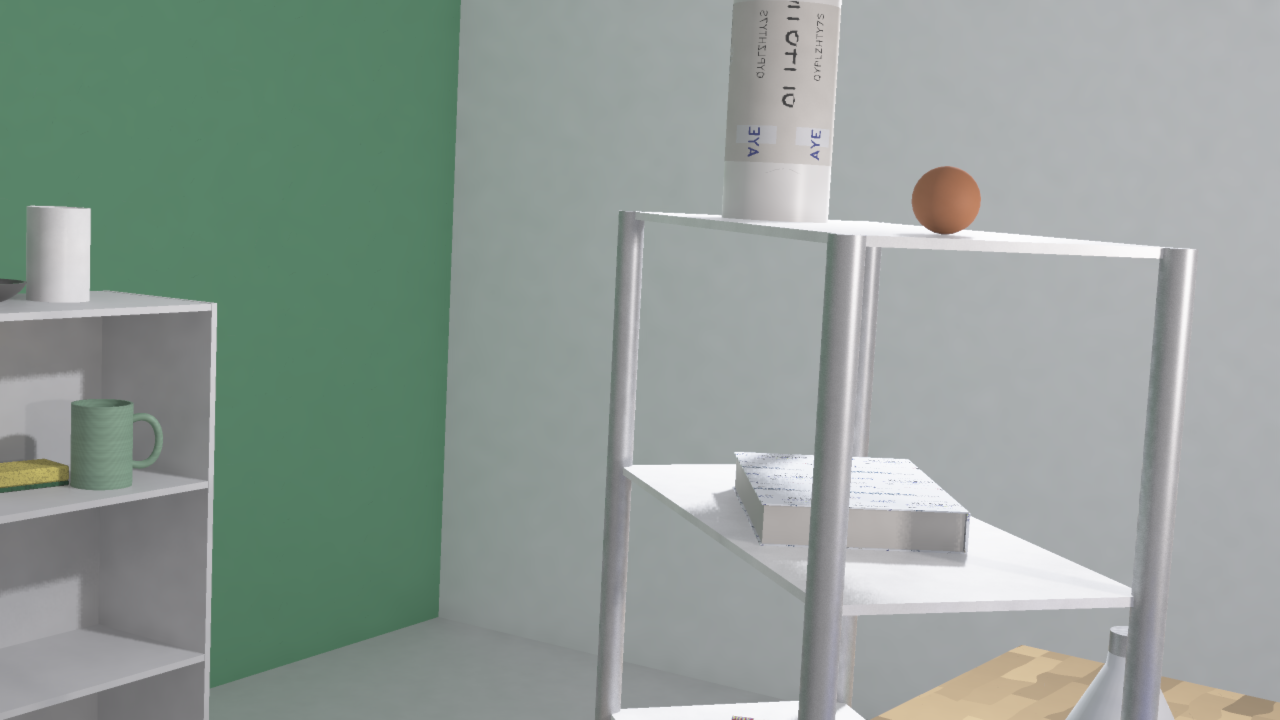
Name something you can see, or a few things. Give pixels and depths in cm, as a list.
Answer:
- book (876, 504): 99.0 cm

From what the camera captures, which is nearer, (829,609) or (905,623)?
(829,609)

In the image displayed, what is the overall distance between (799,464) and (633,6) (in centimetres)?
336.0

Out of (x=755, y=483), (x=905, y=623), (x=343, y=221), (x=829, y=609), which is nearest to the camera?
(x=829, y=609)

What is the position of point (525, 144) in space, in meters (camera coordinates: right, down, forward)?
(-0.327, -0.616, 4.541)

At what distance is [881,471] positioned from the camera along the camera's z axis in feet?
3.641

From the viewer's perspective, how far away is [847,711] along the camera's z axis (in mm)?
1282

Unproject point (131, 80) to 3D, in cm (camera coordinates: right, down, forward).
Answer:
(-117.5, -64.6, 367.0)

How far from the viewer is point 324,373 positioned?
4306 millimetres

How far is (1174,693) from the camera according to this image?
204.6cm

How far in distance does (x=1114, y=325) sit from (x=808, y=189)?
2751 mm

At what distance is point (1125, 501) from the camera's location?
368.6 centimetres

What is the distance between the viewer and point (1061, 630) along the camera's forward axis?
3.788 meters

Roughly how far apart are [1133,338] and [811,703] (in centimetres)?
300.9

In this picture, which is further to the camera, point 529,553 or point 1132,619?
point 529,553

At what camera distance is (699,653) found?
433.8 centimetres

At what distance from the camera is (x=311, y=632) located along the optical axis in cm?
436.5

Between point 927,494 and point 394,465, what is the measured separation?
12.056ft
